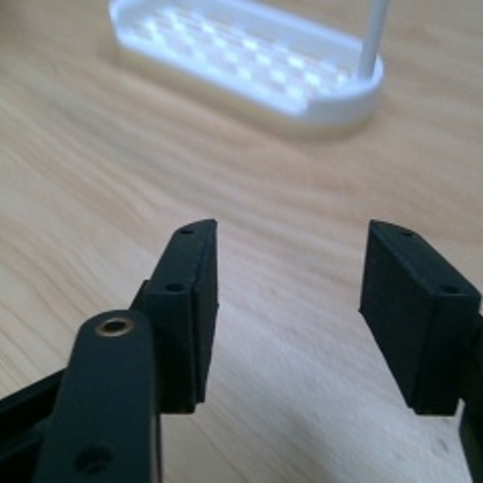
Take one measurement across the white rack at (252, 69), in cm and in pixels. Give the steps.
Real size ≈ 13.8 cm
Edges: (139, 68), (385, 68)
Size in pixels = 385 - 139 = 246 px
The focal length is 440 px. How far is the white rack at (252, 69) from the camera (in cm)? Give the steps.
Distance from the camera = focal length × real size / size in pixels = 440 × 13.8 / 246 = 24.7 cm
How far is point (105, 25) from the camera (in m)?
0.291
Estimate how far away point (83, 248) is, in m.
0.171
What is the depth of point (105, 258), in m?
0.168
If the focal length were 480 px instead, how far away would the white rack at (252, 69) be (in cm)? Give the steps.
Distance from the camera = focal length × real size / size in pixels = 480 × 13.8 / 246 = 26.9 cm
